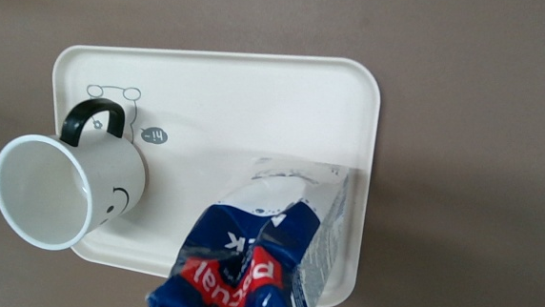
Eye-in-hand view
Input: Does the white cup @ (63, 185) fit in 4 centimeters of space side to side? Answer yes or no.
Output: no
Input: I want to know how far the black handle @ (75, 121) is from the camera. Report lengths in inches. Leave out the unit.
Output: 11.3
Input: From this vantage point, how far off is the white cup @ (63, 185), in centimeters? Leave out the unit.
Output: 34.7
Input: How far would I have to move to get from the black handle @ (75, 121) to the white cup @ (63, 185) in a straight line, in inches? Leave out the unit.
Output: 3.5
